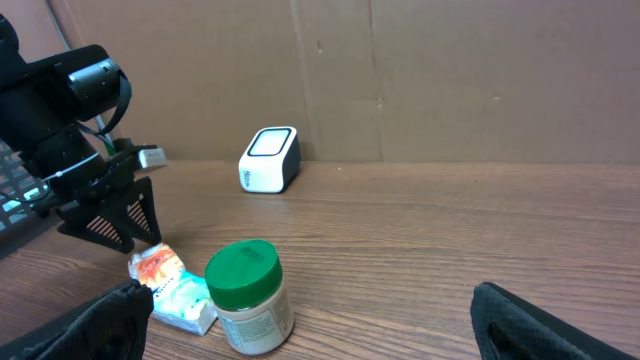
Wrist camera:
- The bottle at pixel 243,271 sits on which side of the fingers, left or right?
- left
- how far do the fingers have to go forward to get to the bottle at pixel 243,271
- 144 millimeters
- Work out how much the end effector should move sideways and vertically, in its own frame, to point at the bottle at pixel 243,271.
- 63 millimeters to the left / 114 millimeters down
